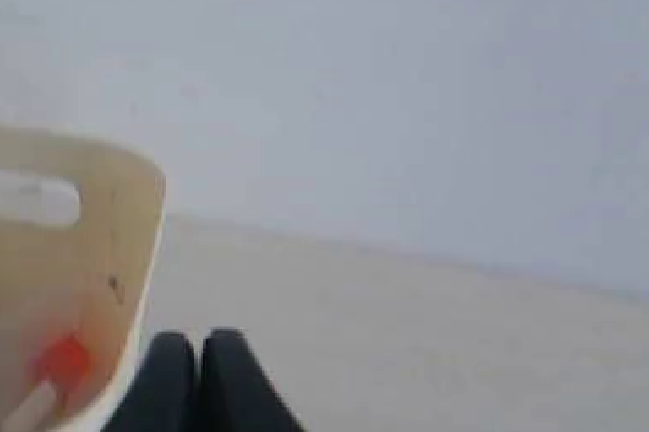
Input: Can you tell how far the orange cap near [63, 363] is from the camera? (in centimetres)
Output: around 48.3 cm
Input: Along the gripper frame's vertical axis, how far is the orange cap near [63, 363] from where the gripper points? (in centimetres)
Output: 20.2 cm down
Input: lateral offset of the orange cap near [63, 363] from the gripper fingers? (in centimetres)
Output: 7.8 cm left
